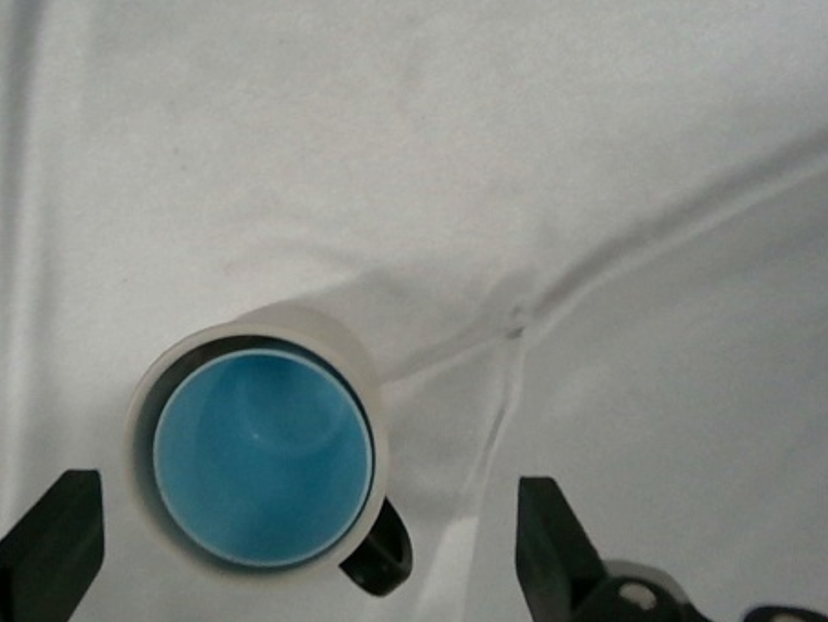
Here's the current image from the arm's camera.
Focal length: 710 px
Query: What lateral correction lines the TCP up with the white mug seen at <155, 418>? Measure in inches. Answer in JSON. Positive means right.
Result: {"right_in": -2.3}
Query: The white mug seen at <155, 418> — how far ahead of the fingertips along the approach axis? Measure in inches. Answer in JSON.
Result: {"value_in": 3.2}
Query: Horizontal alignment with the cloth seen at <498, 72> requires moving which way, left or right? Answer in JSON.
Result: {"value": "right"}
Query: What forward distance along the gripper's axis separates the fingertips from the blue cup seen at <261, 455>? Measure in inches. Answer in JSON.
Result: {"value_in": 5.7}
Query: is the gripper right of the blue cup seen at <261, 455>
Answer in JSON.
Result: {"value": true}
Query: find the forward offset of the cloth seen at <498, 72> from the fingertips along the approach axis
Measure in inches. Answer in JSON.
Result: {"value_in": 6.6}
